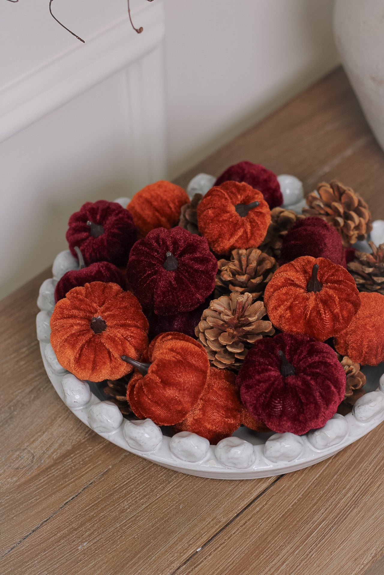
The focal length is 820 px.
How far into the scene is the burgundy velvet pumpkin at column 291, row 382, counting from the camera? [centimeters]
approximately 54 cm

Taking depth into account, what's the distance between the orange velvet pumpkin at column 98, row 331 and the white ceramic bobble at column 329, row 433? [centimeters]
approximately 17 cm

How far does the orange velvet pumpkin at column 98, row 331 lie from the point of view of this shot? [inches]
approximately 23 in

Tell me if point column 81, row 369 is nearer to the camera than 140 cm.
yes

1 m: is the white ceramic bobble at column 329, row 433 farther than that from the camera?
no

